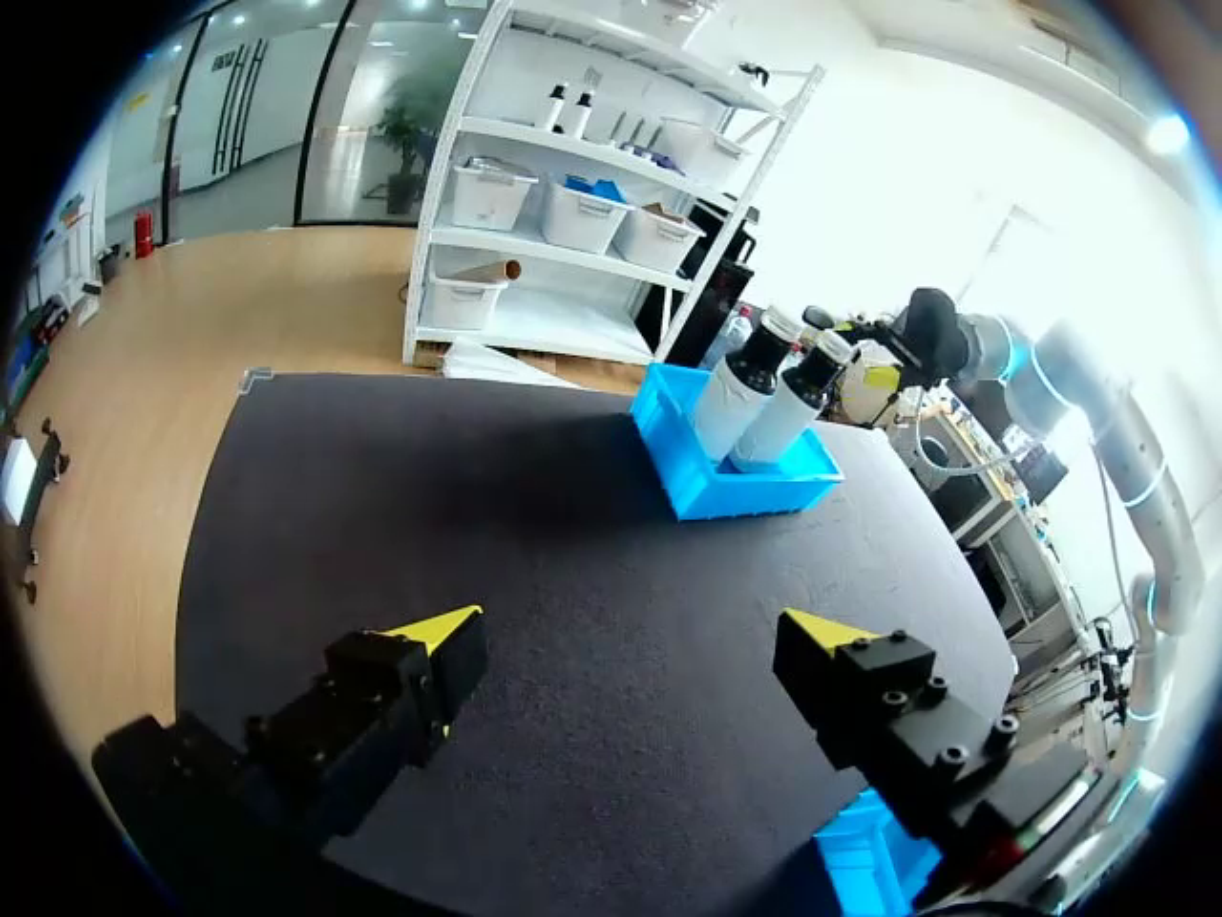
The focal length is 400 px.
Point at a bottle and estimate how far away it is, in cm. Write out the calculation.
Location: (739, 386)
Endpoints: (717, 363), (767, 401)
Apparent size = √((767 - 717)² + (401 - 363)²) = 63 px
True size ≈ 6.2 cm
Depth = focal length · true size / apparent size = 400 · 6.2 / 63 = 39.4 cm
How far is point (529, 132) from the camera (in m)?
0.947
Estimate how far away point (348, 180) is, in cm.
176.3
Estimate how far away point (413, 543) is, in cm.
26.7
